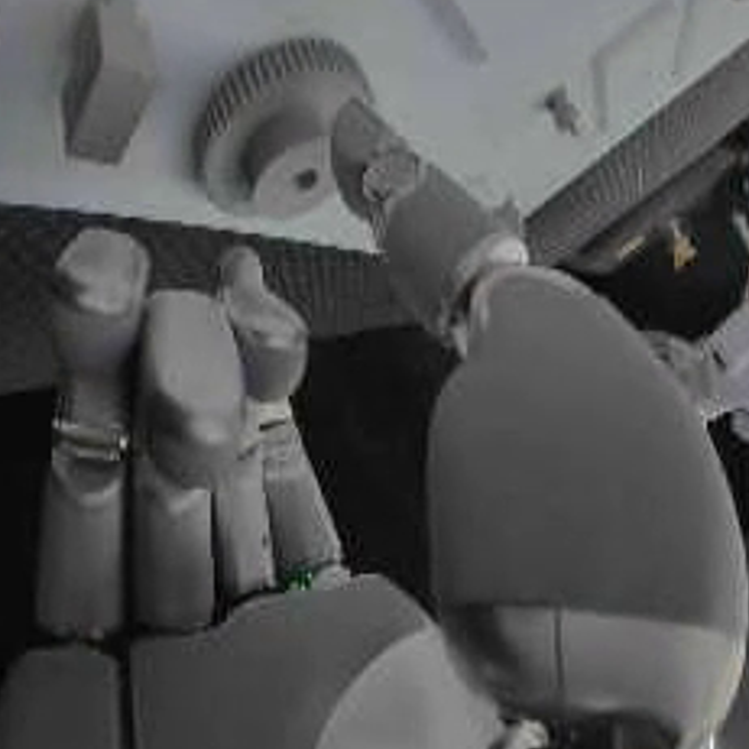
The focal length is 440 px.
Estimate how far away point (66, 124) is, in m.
0.075
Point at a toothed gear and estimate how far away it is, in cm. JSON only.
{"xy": [264, 137], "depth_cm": 11.8}
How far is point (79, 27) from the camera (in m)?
0.078
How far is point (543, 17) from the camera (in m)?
0.140
